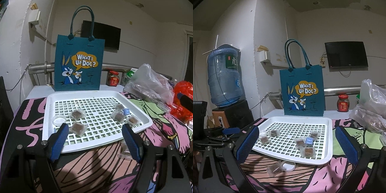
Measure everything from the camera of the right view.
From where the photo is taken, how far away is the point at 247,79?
65.6cm

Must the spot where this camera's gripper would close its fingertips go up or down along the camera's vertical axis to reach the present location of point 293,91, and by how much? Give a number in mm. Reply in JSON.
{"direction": "up", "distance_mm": 69}

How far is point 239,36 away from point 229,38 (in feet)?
0.631

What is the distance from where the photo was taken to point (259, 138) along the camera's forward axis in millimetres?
327

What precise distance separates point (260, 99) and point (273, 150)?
17.65 inches

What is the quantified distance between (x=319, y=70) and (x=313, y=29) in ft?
4.959

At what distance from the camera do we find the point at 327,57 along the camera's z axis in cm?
143.0

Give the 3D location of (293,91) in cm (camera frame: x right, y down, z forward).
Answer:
(2.7, -3.0, 57.3)

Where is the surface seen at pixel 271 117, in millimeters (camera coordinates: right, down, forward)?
(-102, 118, 487)

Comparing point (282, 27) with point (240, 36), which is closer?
point (240, 36)

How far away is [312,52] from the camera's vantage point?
153.1cm

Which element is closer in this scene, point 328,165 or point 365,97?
point 328,165

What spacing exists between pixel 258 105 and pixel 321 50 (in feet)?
4.763

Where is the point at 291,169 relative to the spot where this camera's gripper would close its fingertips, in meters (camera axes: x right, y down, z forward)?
(-0.010, 0.146, 0.053)

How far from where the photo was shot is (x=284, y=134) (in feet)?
1.158

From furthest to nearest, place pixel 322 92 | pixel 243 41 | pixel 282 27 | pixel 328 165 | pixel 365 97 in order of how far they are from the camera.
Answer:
pixel 282 27, pixel 243 41, pixel 322 92, pixel 365 97, pixel 328 165

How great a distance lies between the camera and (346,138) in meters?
0.075

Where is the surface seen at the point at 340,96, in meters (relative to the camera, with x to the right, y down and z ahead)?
(0.307, -0.001, 0.494)

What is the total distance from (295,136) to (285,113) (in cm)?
28.7

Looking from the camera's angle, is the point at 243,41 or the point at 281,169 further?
the point at 243,41

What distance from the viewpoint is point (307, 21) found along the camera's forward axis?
4.582 feet

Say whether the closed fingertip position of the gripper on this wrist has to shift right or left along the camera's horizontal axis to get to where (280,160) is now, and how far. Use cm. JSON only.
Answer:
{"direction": "left", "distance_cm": 4.0}

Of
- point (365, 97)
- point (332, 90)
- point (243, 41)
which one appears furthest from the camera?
point (243, 41)

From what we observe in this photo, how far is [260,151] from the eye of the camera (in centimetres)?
23.0

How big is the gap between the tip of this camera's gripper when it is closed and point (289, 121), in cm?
33.6

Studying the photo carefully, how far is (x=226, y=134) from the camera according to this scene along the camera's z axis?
0.690 feet

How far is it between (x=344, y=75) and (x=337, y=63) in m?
0.249
